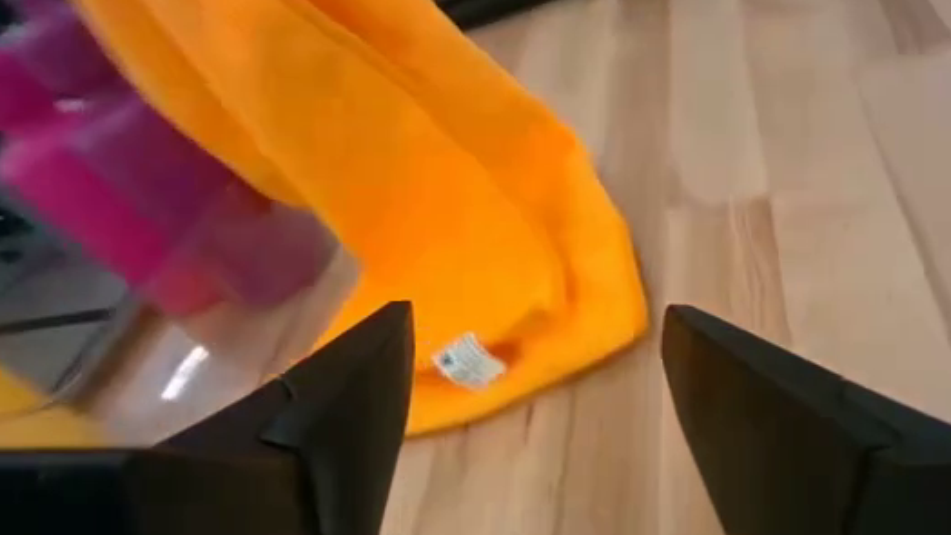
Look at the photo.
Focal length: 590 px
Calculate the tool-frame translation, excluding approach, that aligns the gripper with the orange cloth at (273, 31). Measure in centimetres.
It's 9.1cm left and 5.0cm up in the gripper's frame.

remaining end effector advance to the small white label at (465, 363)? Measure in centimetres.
That'd be 10.0cm.

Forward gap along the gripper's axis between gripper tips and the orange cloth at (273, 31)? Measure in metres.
Around 0.129m to go.

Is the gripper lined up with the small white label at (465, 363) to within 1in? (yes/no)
no

